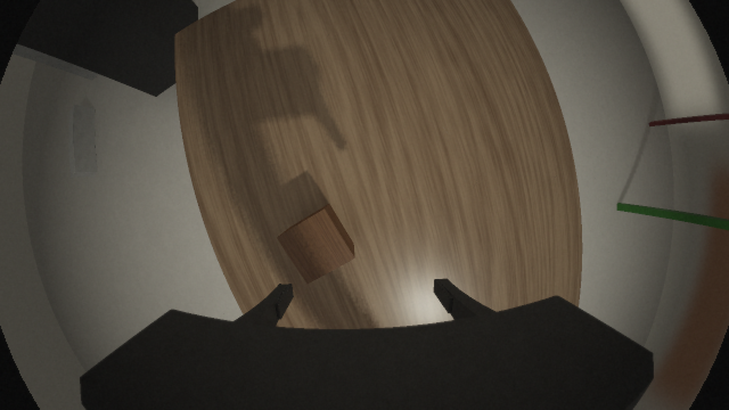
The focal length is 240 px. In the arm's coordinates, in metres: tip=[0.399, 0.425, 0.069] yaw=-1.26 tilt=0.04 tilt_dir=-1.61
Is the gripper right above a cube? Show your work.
Cube: pixel (318, 244)
Spot straight below the gripper: (356, 236)
Gap right in the image ≈ -0.039 m
Gap up in the image ≈ 0.007 m (measured in the arm's xy plane; from this camera angle, the point appears below the landing spot)
Image right, in the arm's axes = (cos(yaw), sin(yaw)) = (cos(-1.26), sin(-1.26)) = (0.306, -0.952)
Image up, in the arm's axes = (-sin(yaw), cos(yaw)) = (0.952, 0.306)
Move = gap right × image right + gap up × image up = -0.039 × (0.306, -0.952) + 0.007 × (0.952, 0.306) = (-0.005, 0.039) m
Target = tip + move = (0.399, 0.425) + (-0.005, 0.039) = (0.394, 0.464) m
Distance to move = √((-0.005)² + 0.039²) = 0.039 m
Lined up (within 0.02 m)? 0.039 ≥ 0.02, so no
